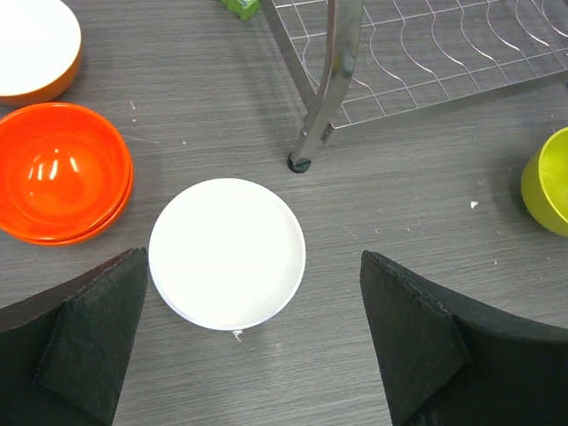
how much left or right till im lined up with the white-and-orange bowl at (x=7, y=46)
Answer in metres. 0.225 m to the left
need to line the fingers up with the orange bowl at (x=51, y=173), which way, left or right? left
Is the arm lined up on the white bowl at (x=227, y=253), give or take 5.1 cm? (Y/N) N
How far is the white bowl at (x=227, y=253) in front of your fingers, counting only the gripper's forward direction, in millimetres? about 84 mm
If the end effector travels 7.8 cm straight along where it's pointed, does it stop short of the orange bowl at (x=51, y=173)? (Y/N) Y
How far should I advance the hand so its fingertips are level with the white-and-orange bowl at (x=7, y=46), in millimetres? about 256 mm
